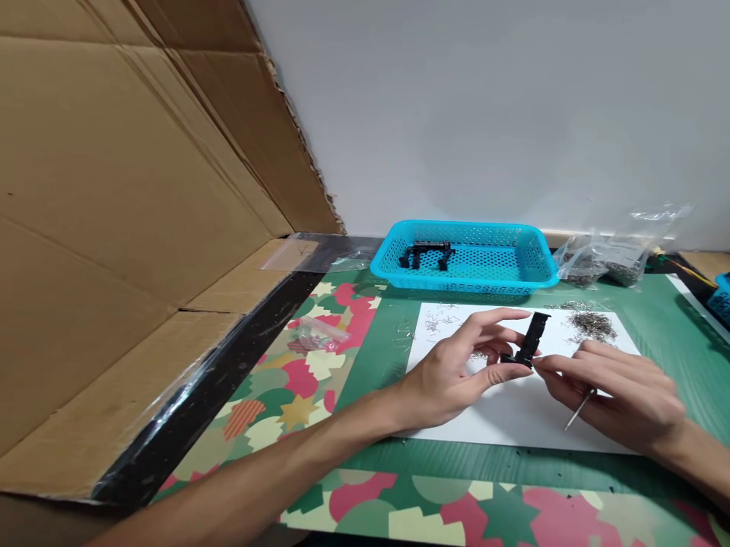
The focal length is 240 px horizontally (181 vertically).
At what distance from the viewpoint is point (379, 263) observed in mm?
394

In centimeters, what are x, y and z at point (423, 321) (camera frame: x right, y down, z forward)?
(8.3, 9.3, 34.7)

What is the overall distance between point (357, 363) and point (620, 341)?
1.146 feet

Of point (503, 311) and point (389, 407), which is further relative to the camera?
point (389, 407)

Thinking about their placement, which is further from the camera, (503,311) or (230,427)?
(230,427)

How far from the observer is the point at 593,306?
28.8cm

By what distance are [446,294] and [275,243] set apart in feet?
1.258

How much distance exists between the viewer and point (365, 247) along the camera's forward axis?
0.532 metres

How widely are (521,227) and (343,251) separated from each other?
1.175 feet

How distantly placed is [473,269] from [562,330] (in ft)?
0.643

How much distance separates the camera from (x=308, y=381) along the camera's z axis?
0.321 metres

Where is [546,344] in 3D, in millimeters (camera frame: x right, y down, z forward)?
(241, 131, 277)

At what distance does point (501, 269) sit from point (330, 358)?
0.325 meters

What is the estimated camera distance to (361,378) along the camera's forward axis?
305mm

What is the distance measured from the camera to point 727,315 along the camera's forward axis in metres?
0.202

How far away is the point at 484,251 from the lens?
1.445ft

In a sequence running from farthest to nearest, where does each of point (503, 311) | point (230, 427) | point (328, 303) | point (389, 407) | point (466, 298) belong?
point (328, 303) > point (466, 298) > point (230, 427) > point (389, 407) > point (503, 311)

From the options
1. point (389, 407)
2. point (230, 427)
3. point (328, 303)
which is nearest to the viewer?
point (389, 407)

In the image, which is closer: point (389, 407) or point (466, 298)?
point (389, 407)

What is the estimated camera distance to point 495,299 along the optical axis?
0.348 m

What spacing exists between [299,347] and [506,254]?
397mm

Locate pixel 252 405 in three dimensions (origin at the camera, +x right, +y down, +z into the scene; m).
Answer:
(-0.112, 0.189, 0.317)

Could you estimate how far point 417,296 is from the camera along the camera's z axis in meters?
0.387
